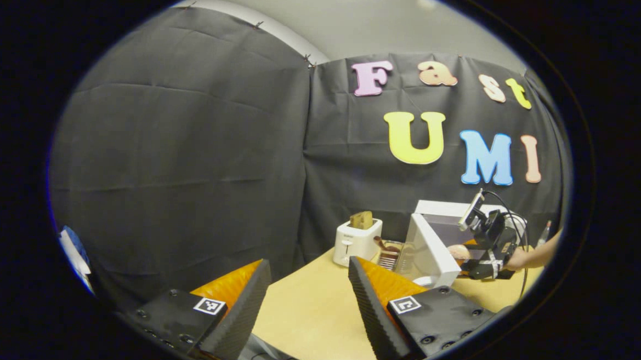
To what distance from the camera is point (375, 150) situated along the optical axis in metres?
0.937

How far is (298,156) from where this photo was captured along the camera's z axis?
1.001m

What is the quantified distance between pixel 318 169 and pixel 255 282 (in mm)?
986

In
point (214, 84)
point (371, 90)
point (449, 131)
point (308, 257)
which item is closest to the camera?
point (214, 84)

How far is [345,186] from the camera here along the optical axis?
1.012 meters

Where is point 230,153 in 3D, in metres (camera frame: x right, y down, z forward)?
(-0.376, -0.131, 0.659)

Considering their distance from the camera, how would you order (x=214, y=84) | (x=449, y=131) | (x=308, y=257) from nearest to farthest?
(x=214, y=84) → (x=449, y=131) → (x=308, y=257)

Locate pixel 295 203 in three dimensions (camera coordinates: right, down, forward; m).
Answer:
(-0.142, 0.155, 0.994)

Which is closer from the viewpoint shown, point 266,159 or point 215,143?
point 215,143

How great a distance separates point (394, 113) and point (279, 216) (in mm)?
934

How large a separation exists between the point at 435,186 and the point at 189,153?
1152 millimetres

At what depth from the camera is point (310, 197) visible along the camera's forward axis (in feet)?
3.526

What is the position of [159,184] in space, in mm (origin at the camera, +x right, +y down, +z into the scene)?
(-551, 16, 410)

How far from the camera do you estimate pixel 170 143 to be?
0.439m

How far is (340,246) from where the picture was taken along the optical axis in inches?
23.67

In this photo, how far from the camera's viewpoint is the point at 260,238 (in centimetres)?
78.9

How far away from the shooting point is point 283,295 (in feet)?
1.315

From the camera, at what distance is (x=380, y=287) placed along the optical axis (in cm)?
8.7

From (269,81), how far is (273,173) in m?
0.594

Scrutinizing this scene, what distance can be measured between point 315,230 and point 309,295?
0.682m

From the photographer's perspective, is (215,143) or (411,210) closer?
(215,143)

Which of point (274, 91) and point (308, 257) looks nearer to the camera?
point (274, 91)

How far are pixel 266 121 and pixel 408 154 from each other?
0.770 m
